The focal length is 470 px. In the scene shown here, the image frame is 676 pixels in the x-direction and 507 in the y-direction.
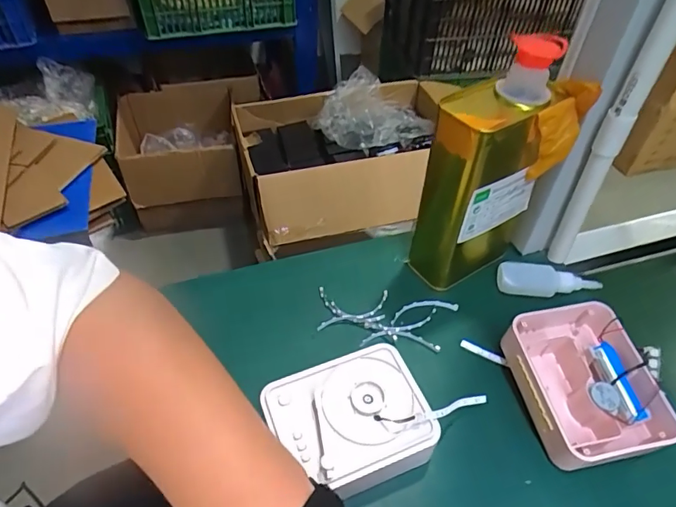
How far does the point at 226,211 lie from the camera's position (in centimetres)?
150.6

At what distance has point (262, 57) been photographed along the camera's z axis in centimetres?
196.4

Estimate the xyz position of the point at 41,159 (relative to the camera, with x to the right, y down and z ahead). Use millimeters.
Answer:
(-632, -201, 1002)

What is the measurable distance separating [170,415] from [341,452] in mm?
134

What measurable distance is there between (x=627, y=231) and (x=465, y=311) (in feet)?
1.168

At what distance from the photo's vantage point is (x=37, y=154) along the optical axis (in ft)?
3.330

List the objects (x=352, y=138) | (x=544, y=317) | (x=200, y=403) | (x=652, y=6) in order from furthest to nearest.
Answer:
(x=352, y=138)
(x=544, y=317)
(x=652, y=6)
(x=200, y=403)

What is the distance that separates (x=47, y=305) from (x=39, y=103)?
132.4 centimetres

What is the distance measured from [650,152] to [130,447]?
2.030 metres

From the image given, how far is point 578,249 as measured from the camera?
2.216ft

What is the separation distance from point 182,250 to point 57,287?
1.320 m

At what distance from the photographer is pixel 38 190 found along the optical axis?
3.168ft

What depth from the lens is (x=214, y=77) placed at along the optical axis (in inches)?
64.99

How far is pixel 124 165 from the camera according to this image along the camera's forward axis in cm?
137.8

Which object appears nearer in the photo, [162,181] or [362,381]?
[362,381]

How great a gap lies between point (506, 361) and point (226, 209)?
3.925ft

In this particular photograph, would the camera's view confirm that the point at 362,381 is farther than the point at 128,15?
No

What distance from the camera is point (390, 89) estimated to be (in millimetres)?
1527

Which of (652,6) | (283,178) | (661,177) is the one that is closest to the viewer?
(652,6)

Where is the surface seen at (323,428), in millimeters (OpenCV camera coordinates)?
(-12, 135, 364)

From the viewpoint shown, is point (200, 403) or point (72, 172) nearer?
point (200, 403)

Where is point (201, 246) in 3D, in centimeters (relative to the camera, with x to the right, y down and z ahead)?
(-45.5, -2.4, 156.8)

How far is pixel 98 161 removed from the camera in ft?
3.369
